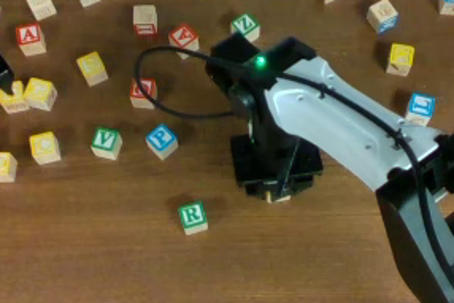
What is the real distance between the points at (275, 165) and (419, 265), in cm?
29.4
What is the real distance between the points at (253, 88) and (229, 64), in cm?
8.7
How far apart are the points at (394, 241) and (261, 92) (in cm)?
19.4
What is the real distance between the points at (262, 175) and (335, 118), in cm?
24.3
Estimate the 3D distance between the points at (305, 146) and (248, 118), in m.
0.168
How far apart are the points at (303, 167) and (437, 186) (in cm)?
28.7
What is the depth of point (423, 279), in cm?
54.6
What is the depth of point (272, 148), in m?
0.775
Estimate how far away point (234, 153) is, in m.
0.842
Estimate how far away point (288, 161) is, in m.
0.800
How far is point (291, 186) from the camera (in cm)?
84.0
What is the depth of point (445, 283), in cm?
52.2
